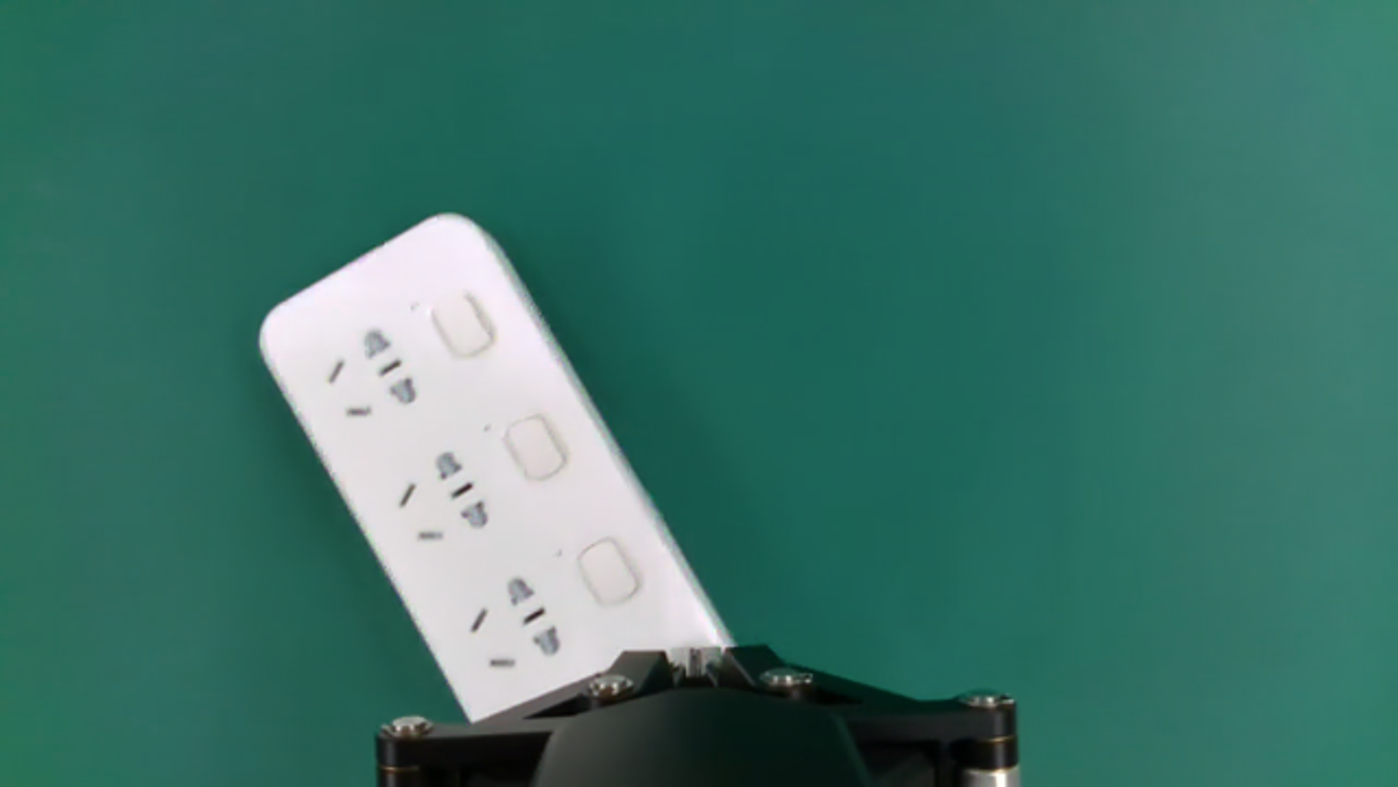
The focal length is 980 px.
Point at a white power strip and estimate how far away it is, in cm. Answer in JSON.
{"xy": [536, 567], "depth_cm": 28.8}
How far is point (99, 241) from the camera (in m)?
0.324
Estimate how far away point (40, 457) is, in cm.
32.1
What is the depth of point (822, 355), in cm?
31.5
